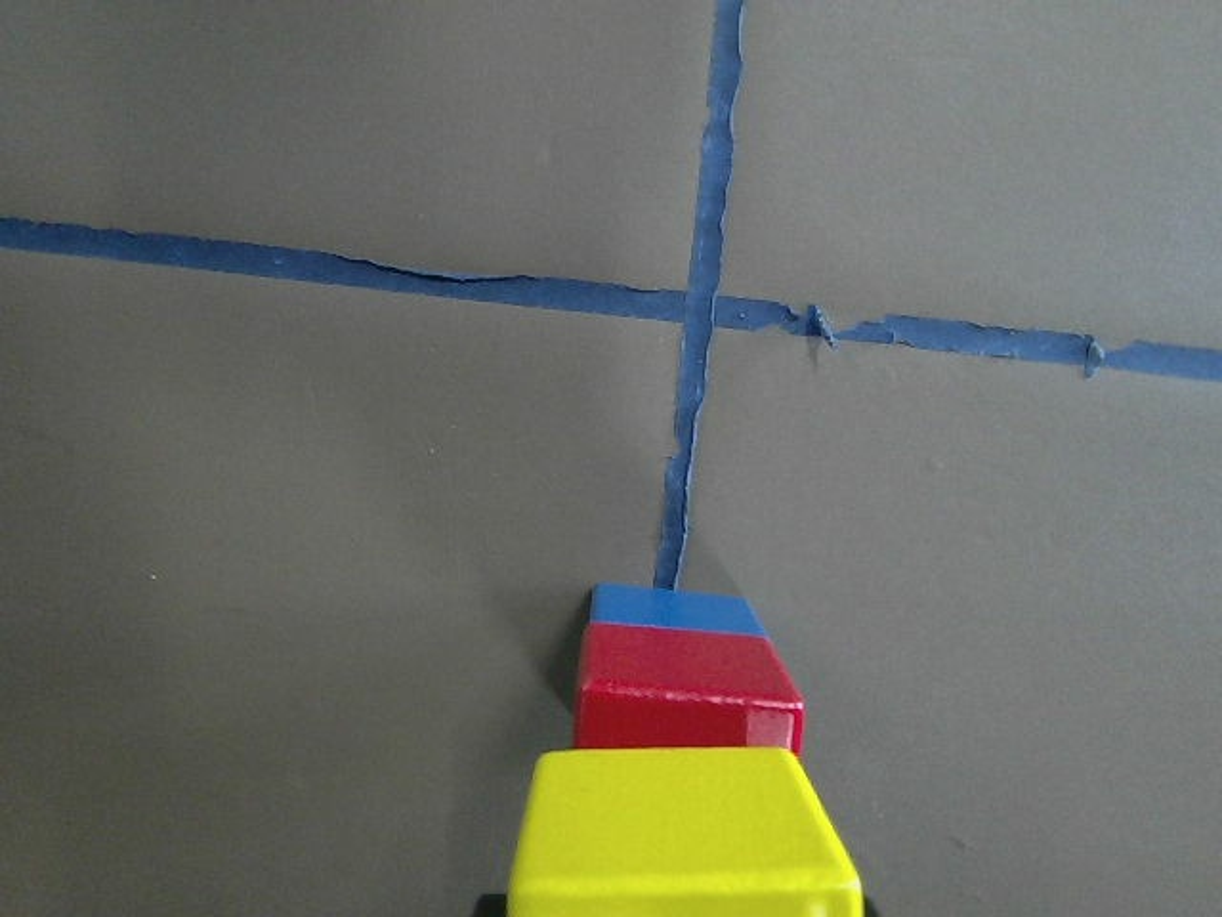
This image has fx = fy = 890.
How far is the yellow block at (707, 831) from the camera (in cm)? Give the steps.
True size ~ 4.8 cm
Edge pixels: (522, 831), (835, 831)
Size in the image = 835 - 522 = 313 px
Distance from the camera = focal length * true size / size in the image = 890 * 4.8 / 313 = 13.6 cm
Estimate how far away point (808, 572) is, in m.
0.29
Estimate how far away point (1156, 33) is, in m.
0.27
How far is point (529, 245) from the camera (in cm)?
27.8
